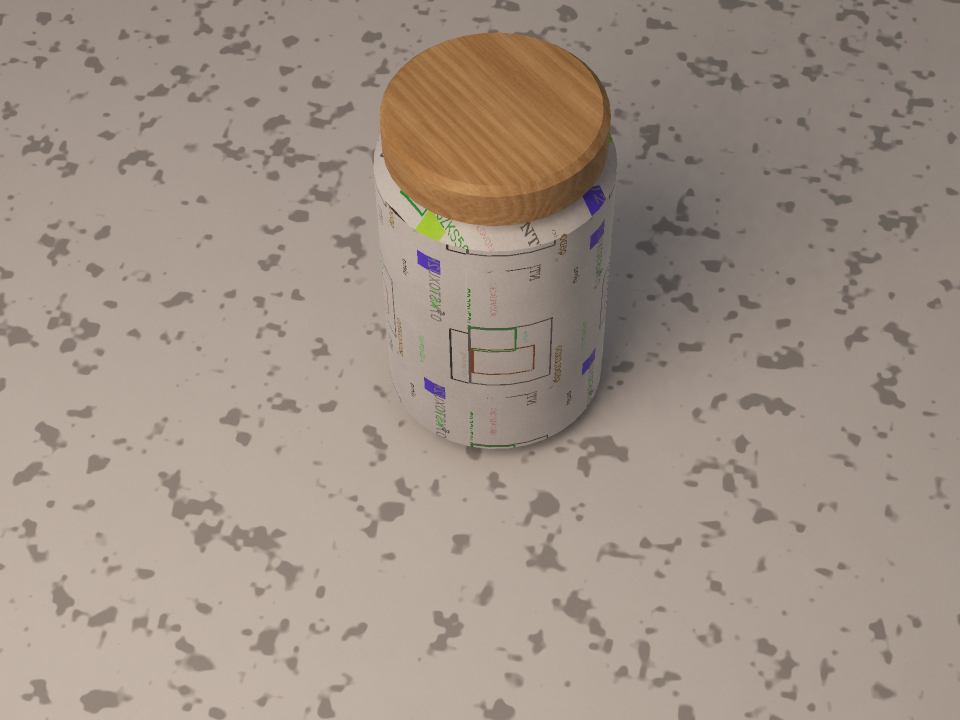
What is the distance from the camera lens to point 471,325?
1.586ft

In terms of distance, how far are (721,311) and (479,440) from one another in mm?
98

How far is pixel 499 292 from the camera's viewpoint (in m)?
0.471

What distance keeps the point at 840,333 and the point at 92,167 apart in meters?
0.262

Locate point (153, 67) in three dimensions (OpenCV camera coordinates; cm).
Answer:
(-11.9, -10.7, 64.1)

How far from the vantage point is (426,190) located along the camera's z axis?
1.481ft

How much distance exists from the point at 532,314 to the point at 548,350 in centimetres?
1.9

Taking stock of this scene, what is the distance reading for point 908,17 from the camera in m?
0.654

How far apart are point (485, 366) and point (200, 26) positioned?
228mm

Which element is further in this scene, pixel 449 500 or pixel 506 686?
pixel 449 500

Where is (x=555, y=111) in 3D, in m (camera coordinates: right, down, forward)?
(0.020, -0.065, 0.460)

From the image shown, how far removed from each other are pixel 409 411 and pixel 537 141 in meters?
0.116

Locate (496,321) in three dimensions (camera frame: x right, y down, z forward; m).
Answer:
(0.005, -0.011, 0.481)

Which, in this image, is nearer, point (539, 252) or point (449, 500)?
point (539, 252)

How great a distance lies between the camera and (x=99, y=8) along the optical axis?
66.1 centimetres

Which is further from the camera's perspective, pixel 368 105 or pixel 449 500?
pixel 368 105

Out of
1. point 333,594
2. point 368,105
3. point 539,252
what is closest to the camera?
point 539,252

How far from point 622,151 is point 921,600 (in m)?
0.195

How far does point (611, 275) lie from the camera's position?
57.9cm

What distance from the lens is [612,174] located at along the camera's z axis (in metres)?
0.473

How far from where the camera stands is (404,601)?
0.505 metres

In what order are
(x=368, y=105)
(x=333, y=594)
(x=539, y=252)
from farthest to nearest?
(x=368, y=105) → (x=333, y=594) → (x=539, y=252)

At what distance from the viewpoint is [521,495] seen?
1.728ft
